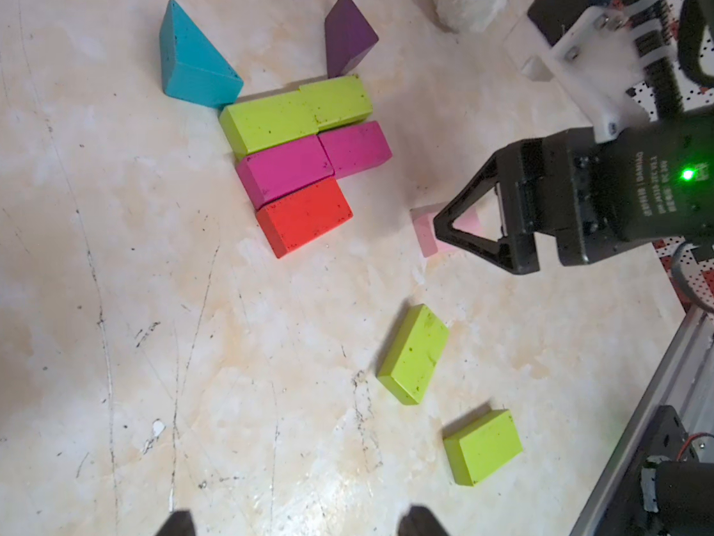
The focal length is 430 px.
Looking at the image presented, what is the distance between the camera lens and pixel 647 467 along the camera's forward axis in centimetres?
42.5

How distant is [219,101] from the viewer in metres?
0.263

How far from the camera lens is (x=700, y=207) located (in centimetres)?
21.6

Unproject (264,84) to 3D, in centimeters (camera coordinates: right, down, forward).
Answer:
(-6.6, -11.8, 29.7)

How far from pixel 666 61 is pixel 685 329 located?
458 mm

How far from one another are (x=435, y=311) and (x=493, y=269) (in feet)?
0.283

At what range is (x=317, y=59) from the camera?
33.5 centimetres

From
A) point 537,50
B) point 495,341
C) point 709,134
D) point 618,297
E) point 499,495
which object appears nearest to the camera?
point 709,134

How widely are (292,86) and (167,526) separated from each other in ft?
0.942

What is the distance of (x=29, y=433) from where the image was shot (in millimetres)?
167

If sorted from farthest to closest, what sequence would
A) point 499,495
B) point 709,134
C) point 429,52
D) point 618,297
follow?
point 618,297 → point 429,52 → point 499,495 → point 709,134

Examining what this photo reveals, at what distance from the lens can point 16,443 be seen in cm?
16.3

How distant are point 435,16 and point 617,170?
0.283 meters

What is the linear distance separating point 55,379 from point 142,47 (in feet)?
0.607

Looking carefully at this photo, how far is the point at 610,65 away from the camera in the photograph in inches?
9.91

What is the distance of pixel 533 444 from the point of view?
364 mm

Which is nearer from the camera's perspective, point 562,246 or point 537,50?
point 562,246

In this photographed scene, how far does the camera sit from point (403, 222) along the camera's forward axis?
34.3cm

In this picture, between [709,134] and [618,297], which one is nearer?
[709,134]

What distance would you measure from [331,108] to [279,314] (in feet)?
0.468

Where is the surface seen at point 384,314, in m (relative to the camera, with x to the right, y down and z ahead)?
(0.017, 0.031, 0.306)

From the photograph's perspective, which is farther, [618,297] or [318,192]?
[618,297]

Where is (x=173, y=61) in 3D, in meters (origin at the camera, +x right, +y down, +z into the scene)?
(-0.102, -0.106, 0.230)
